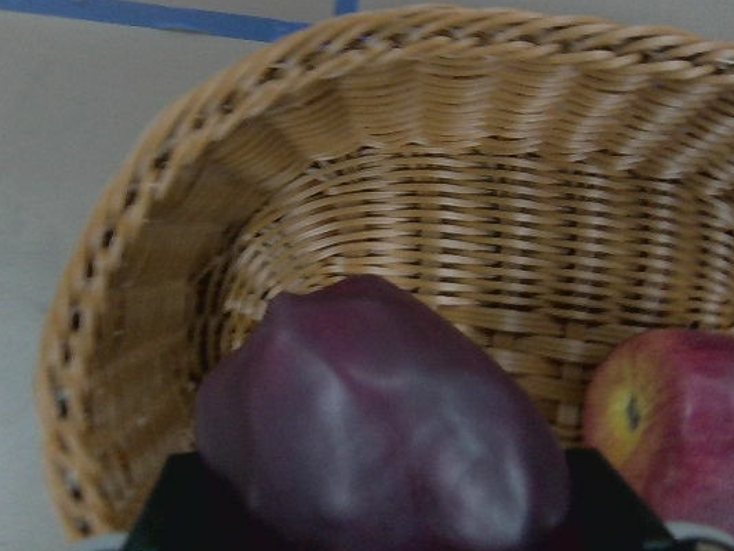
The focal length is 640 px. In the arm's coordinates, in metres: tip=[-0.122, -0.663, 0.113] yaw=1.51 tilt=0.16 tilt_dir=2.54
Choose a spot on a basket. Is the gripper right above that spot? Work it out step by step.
Basket: at (555, 176)
Going straight down, the gripper lands at: (381, 474)
Offset right in the picture ~ 0.090 m
Offset up in the picture ~ 0.089 m
Picture right, in the arm's axes = (cos(yaw), sin(yaw)) = (cos(1.51), sin(1.51)) = (0.061, 0.998)
Picture up, in the arm's axes = (-sin(yaw), cos(yaw)) = (-0.998, 0.061)
Move = offset right * picture right + offset up * picture up = 0.090 * (0.061, 0.998) + 0.089 * (-0.998, 0.061) = (-0.083, 0.095) m
Goal = tip + move = (-0.122, -0.663) + (-0.083, 0.095) = (-0.205, -0.568) m
Distance to move = sqrt((-0.083)**2 + 0.095**2) = 0.126 m
Lined up (within 0.02 m)? 0.126 >= 0.02, so no
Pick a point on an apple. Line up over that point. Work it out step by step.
Apple: at (696, 452)
Going straight down, the gripper lands at: (381, 474)
Offset right in the picture ~ 0.111 m
Offset up in the picture ~ -0.011 m (measured parallel to the ground, though from here the point appears above the landing spot)
Picture right, in the arm's axes = (cos(yaw), sin(yaw)) = (cos(1.51), sin(1.51)) = (0.061, 0.998)
Picture up, in the arm's axes = (-sin(yaw), cos(yaw)) = (-0.998, 0.061)
Move = offset right * picture right + offset up * picture up = 0.111 * (0.061, 0.998) + (-0.011) * (-0.998, 0.061) = (0.018, 0.110) m
Goal = tip + move = (-0.122, -0.663) + (0.018, 0.110) = (-0.104, -0.553) m
Distance to move = sqrt(0.018**2 + 0.110**2) = 0.111 m
Lined up before moving (within 0.02 m)? 0.111 >= 0.02, so no
